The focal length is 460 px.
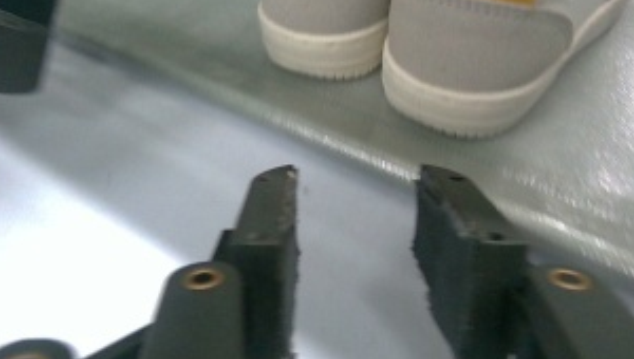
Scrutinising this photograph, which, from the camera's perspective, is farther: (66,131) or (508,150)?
(66,131)

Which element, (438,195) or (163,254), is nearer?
(438,195)

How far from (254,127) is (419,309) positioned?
0.095 m

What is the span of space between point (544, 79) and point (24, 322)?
0.185 m

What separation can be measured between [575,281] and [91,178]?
6.54 inches

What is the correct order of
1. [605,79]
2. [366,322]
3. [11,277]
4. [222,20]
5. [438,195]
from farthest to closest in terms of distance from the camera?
[222,20] > [605,79] > [11,277] > [366,322] > [438,195]

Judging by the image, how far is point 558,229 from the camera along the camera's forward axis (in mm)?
140

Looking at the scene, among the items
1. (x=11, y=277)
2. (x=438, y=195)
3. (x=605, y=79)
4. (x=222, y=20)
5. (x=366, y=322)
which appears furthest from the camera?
(x=222, y=20)

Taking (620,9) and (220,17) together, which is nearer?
(620,9)

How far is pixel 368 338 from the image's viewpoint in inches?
5.08

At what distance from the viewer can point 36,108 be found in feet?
0.672

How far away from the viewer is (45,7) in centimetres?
17.6

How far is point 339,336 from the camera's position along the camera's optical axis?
0.130 metres

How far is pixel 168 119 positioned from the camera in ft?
0.631

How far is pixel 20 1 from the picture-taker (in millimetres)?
171

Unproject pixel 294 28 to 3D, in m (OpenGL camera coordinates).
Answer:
(-0.009, 0.059, -0.178)

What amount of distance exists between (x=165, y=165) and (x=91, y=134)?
0.041 meters

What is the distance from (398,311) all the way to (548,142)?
8.5 cm

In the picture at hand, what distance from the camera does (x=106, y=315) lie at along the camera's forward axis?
5.56 inches

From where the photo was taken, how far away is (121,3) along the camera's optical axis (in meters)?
0.252

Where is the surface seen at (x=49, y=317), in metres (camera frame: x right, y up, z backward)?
(-0.083, -0.043, -0.142)

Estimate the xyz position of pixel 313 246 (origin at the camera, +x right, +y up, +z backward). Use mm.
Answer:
(-1, -22, -149)

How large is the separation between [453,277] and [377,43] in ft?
0.414
